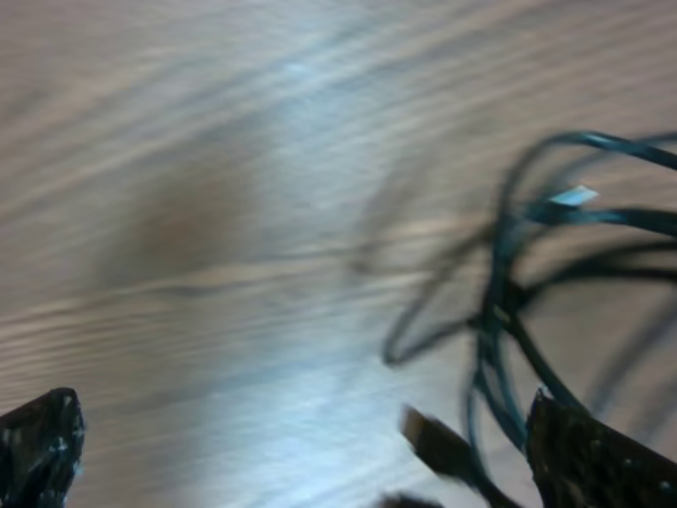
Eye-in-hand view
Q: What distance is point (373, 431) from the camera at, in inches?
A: 12.5
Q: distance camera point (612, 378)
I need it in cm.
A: 34.2
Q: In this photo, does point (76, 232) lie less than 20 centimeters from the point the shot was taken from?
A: no
